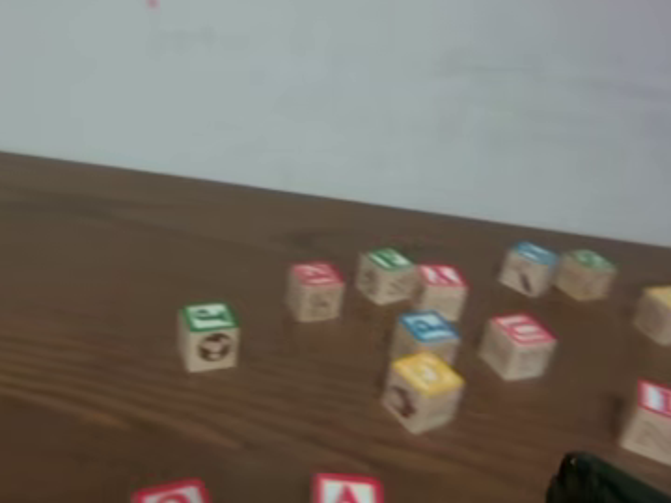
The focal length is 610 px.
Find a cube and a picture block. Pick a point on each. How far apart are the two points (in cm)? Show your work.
Cube: at (662, 429), depth ≈ 33.2 cm
Picture block: at (209, 334), depth ≈ 36.2 cm
Offset across the image ≈ 25.7 cm
Depth offset = 36.2 − 33.2 = 3.0 cm
Straight-line distance = √(offset across the image² + depth offset²) = √(25.7² + 3.0²) = 25.9 cm
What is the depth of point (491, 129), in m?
0.568
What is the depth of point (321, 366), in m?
0.389
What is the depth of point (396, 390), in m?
0.349
